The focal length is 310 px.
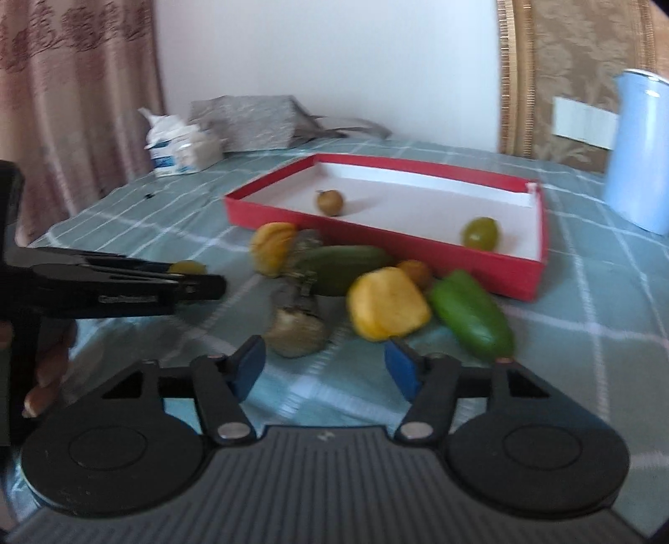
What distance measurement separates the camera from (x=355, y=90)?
0.765 meters

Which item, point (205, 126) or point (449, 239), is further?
point (205, 126)

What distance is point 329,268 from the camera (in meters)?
0.186

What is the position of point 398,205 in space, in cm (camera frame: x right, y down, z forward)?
(8.4, -6.8, 34.1)

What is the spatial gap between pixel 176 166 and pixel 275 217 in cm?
41.7

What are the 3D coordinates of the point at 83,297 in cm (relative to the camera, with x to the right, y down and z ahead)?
(-11.6, 1.5, 11.8)

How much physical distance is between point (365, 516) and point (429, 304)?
0.591ft

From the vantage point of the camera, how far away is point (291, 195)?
0.398 m

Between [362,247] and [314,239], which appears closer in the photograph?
[362,247]

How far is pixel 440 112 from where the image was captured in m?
0.695

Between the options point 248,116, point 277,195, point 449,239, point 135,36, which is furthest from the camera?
point 135,36

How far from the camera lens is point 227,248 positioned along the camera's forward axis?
304 mm

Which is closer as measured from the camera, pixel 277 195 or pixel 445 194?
pixel 445 194

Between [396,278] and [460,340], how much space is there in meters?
0.056

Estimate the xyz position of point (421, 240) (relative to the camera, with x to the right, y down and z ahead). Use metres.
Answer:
(0.069, -0.018, 0.215)

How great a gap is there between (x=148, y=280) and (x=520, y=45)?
0.754m

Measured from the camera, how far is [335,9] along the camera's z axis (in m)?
0.646

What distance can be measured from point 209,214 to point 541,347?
382 millimetres

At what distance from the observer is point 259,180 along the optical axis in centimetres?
36.8

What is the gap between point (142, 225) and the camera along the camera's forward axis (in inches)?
15.22

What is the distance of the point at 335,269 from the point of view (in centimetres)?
18.8

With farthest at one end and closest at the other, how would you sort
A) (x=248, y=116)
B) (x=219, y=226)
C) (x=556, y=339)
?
1. (x=248, y=116)
2. (x=219, y=226)
3. (x=556, y=339)

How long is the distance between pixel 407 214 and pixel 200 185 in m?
0.359
